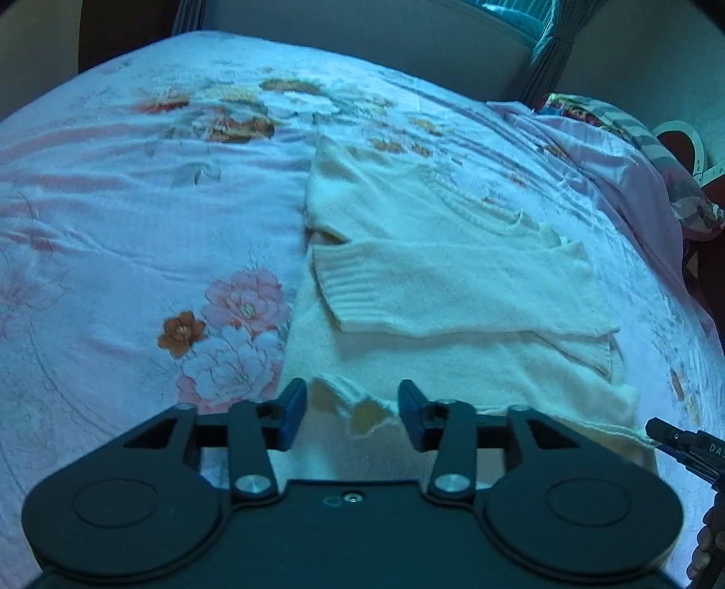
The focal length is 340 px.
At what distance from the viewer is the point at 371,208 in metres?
0.311

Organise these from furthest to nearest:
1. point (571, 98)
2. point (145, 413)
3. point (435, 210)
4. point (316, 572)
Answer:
point (571, 98) > point (435, 210) > point (145, 413) > point (316, 572)

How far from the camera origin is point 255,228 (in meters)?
0.269

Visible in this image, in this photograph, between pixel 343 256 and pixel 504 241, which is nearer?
pixel 343 256

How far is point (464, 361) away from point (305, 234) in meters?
0.167

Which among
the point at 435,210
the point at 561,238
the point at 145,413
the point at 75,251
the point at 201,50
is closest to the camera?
the point at 145,413

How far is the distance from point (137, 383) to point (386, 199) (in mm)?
283

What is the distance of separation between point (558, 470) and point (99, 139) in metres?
0.501

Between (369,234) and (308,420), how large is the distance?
171mm

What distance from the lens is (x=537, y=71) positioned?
1.288 metres

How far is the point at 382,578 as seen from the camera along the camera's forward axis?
0.039 meters

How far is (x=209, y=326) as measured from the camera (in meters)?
0.199

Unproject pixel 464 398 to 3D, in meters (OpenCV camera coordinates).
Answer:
(0.076, 0.063, 0.219)

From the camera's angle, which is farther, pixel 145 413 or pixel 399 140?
pixel 399 140

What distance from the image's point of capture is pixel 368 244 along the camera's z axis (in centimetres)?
26.7

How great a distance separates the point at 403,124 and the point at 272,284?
452mm

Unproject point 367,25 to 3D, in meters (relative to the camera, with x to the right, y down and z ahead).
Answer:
(0.070, -1.444, 1.280)

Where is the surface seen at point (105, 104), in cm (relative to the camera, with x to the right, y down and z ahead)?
(-39.0, -31.8, 34.7)

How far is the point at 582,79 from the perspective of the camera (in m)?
1.270

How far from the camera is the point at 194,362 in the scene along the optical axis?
18.1cm

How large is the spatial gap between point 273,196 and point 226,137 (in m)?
0.141

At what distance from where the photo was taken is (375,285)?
0.250 meters

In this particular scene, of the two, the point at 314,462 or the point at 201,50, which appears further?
the point at 201,50
